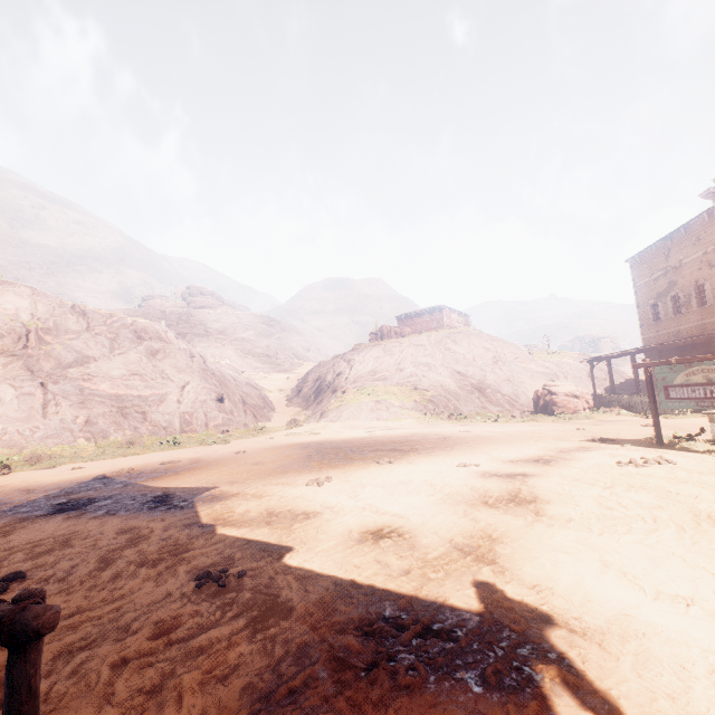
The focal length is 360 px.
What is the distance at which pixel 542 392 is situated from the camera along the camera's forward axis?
2302 centimetres

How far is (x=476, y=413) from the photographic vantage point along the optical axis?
26438 mm

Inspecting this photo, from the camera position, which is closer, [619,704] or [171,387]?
[619,704]

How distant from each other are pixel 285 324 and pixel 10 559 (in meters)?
66.9

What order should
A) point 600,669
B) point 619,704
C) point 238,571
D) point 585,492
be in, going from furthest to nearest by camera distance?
point 585,492 → point 238,571 → point 600,669 → point 619,704

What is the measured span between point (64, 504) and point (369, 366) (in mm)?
27312

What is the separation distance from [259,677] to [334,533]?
2611mm

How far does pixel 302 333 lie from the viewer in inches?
2859

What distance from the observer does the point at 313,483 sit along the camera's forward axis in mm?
8094

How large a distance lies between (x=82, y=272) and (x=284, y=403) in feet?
226

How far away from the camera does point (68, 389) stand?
21250 mm

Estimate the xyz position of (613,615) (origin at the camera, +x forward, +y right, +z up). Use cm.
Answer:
(280, 201, -202)

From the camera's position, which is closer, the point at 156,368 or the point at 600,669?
the point at 600,669

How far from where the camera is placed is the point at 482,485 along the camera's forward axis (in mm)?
6480

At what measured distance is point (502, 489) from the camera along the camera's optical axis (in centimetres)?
615

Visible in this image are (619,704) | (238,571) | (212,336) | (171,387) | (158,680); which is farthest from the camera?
(212,336)

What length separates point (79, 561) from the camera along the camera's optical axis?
465 centimetres

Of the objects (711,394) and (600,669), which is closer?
(600,669)

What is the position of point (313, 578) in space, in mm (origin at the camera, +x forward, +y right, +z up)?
(3770, -465, -2327)

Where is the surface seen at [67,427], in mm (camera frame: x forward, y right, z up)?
(19641, -15927, -3836)

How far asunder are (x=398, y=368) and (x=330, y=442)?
17245 millimetres

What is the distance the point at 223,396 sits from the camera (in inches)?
1127

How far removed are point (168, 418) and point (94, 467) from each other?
1022 centimetres
